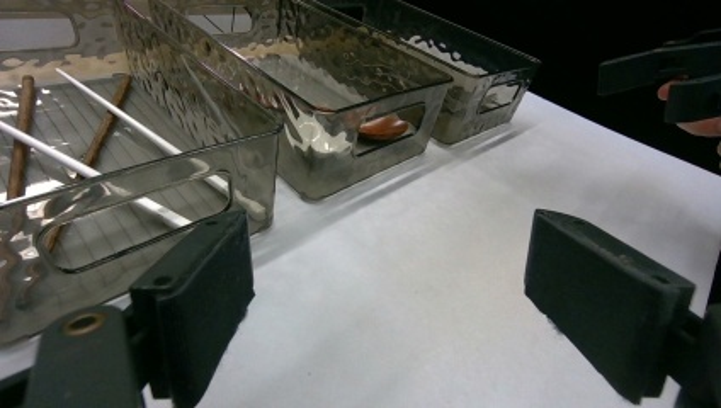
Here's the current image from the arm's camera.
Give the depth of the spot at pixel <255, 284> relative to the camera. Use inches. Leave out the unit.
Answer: 8.4
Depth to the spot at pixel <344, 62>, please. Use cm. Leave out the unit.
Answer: 41.5
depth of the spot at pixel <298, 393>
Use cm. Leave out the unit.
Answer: 17.3
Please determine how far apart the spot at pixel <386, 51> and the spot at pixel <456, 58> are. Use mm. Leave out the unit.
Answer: 174
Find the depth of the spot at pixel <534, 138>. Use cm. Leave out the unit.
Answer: 44.3
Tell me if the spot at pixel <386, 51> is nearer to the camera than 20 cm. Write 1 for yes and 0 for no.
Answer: 0
